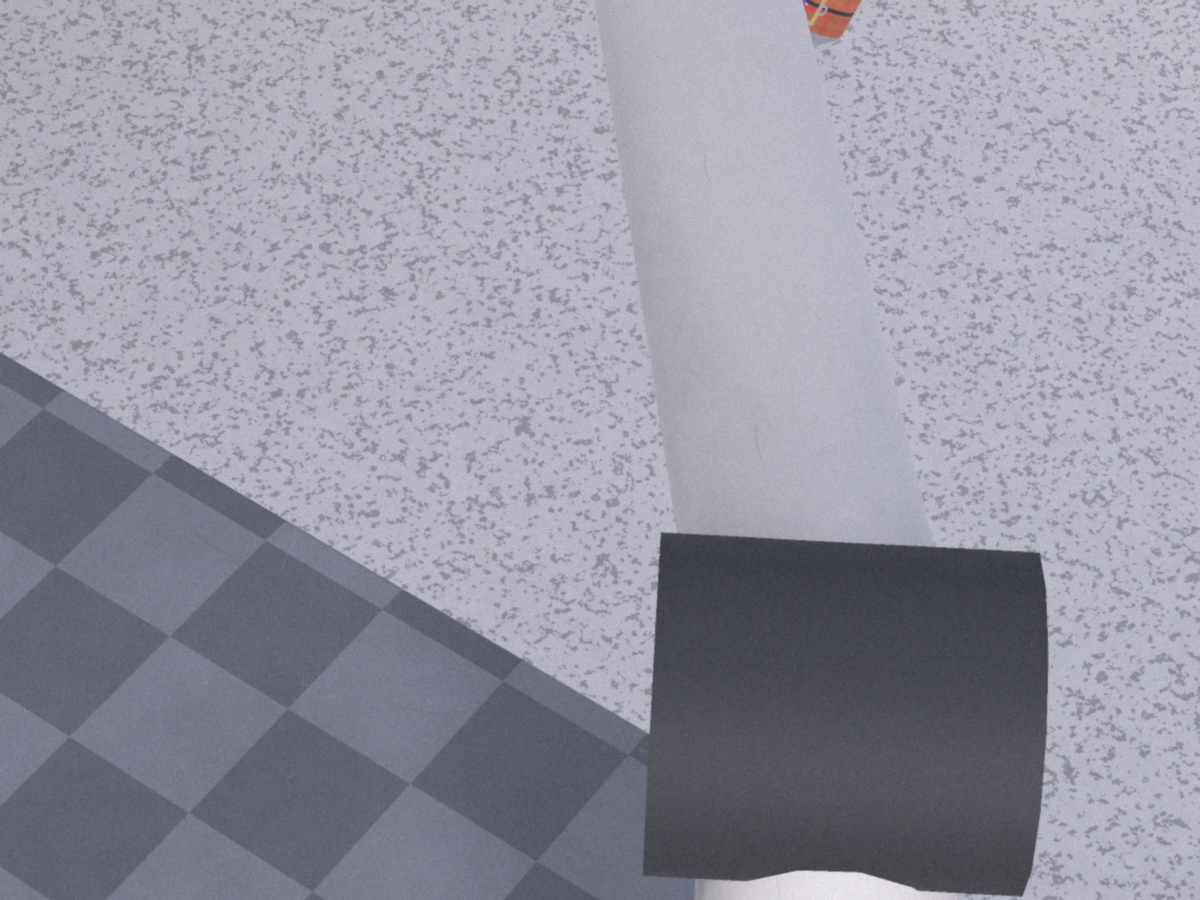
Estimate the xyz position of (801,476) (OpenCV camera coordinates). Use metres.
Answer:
(0.035, 0.005, 0.562)

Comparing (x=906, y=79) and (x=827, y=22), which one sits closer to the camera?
(x=827, y=22)

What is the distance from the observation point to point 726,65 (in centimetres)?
65.6

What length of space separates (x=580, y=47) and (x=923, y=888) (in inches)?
56.77

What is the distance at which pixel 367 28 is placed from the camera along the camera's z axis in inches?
76.97

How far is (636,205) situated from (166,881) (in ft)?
0.90

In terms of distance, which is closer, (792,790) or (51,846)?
(792,790)

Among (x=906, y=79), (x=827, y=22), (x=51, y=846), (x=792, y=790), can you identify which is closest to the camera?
(x=792, y=790)

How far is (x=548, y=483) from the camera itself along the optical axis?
5.680 ft

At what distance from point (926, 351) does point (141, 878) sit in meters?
1.02

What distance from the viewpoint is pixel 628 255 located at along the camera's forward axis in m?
1.84

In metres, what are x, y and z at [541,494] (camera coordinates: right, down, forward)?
(-0.031, 0.023, 1.727)

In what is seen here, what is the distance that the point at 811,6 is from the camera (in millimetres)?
955

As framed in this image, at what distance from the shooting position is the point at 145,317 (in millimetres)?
1803

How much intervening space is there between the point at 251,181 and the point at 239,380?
0.15m

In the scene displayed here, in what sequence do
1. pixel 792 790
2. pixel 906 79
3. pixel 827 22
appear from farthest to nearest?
pixel 906 79 → pixel 827 22 → pixel 792 790

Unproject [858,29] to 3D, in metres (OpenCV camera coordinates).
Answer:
(0.155, -0.251, 1.961)

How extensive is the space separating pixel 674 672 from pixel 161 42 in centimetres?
147.4

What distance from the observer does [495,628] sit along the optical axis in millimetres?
1669

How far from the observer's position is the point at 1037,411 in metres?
1.77

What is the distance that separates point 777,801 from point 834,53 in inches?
57.38

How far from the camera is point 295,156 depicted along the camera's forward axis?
1885mm
